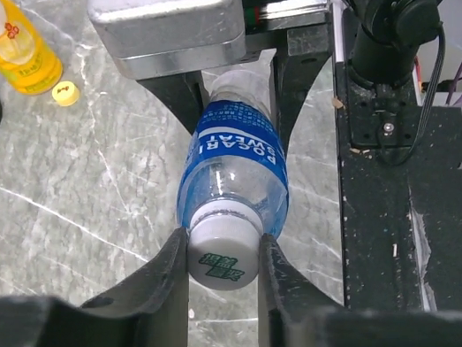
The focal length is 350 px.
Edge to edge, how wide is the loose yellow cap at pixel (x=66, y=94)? 3.0 cm
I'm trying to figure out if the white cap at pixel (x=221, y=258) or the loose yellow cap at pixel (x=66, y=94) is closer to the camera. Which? The white cap
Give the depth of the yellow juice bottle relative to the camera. 36.9 cm
